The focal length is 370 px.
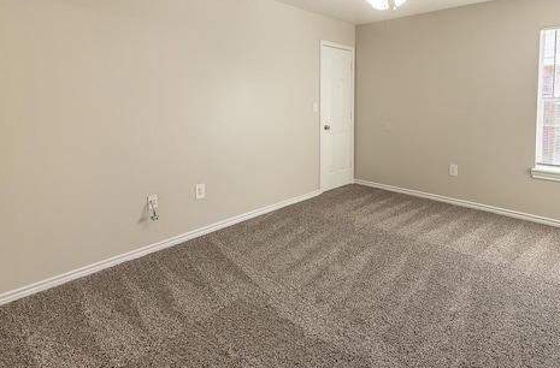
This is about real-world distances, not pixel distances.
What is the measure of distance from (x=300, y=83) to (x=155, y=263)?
99.1 inches

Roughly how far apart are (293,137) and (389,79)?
1545mm

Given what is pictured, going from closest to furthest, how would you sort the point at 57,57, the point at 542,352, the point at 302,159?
1. the point at 542,352
2. the point at 57,57
3. the point at 302,159

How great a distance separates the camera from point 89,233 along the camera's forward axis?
284 centimetres

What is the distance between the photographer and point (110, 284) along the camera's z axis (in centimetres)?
271

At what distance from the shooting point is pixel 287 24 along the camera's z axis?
403 centimetres

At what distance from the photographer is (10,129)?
7.82 feet

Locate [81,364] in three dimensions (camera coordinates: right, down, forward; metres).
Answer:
(-0.94, 0.86, 1.92)

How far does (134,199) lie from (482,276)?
268 centimetres

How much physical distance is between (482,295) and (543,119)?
2206mm

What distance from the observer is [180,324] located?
2.22m

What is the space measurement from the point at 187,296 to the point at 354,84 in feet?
12.2

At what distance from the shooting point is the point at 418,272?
2.73 metres

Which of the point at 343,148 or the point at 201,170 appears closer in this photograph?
the point at 201,170

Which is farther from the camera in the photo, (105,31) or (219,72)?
(219,72)

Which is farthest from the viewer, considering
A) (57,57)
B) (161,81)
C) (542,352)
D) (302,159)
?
(302,159)

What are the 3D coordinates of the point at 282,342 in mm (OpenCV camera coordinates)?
(19, 823, 2026)

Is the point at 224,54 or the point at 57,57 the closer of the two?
the point at 57,57

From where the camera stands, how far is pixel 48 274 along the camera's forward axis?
2.67 metres

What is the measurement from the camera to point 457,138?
4170 mm

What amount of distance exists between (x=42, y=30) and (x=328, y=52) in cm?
313

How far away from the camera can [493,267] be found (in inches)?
109

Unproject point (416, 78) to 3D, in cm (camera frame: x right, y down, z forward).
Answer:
(168, -130, 443)
